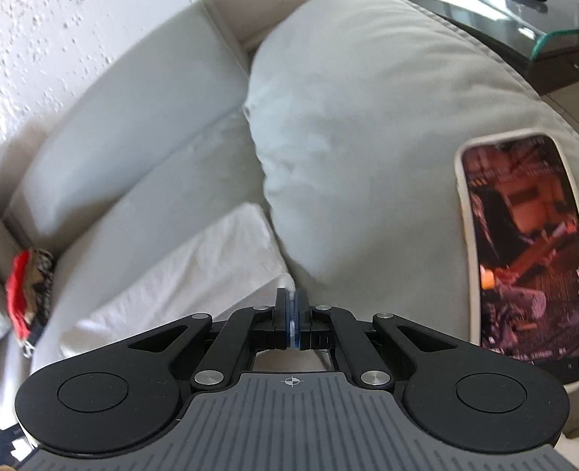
> Work out whether the point at (82, 120) or the point at (320, 213) is the more distant one.
(a) the point at (320, 213)
(b) the point at (82, 120)
(b)
> What's the camera depth reading for the point at (382, 190)?
(a) 92 millimeters
(b) 190 millimeters
(b)
> what depth is the point at (321, 206) at
(a) 151 millimeters
(b) 236 millimeters
(b)
> Depth to the point at (311, 162), please.
(a) 57 millimeters
(b) 259 millimeters
(c) 121 millimeters
(b)
> The point at (320, 213) is how far from the point at (243, 282)?
(a) 165 millimeters
(b) 108 millimeters
(b)
> What's the depth of the point at (243, 282) in this frame?
(a) 130 millimeters
(b) 1301 millimeters
(c) 280 millimeters
(d) 604 millimeters
(c)
> Determine whether the point at (217, 137) is located at a distance greater than 990 millimeters from the camera.
(a) Yes
(b) No
(b)
> Determine the distance from the point at (311, 162) to the point at (321, 206).
(a) 50 millimeters
(b) 28 millimeters
(a)
